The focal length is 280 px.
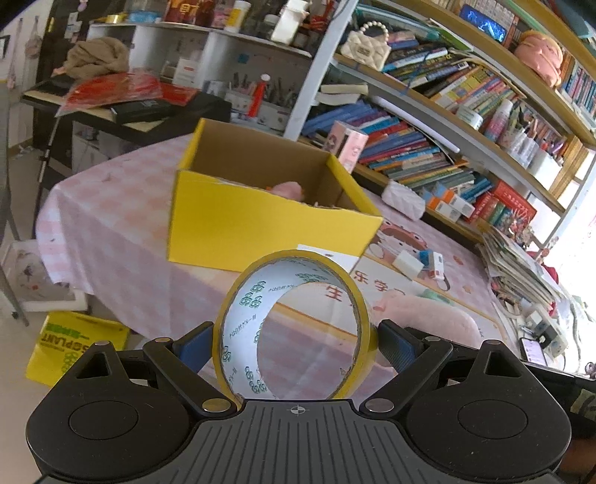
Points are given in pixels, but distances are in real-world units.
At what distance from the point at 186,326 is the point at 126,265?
0.119m

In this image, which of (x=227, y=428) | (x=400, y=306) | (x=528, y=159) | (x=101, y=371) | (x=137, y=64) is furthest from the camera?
(x=137, y=64)

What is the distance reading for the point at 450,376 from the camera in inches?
3.18

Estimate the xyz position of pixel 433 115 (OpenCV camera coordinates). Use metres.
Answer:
(0.414, -0.438, 0.709)

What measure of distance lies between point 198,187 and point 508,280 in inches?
30.27

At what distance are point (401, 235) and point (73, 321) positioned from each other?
1148 mm

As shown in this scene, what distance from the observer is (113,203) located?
1.084 ft

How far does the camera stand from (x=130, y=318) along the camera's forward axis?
399 millimetres

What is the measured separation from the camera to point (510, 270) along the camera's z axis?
58.7 centimetres

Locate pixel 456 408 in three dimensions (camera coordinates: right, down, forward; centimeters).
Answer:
(3.8, 3.7, 5.2)

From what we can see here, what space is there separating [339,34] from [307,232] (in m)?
0.637

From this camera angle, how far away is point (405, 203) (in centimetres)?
70.3

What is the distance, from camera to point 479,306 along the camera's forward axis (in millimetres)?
515

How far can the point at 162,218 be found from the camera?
350 millimetres

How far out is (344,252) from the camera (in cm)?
34.5

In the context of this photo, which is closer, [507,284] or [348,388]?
[348,388]

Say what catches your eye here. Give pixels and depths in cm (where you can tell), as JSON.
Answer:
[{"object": "phone", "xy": [534, 352]}, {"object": "yellow cardboard box", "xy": [261, 227], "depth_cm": 29.2}, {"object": "yellow carton", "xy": [71, 346], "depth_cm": 69.6}]

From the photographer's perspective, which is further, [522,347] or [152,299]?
[522,347]
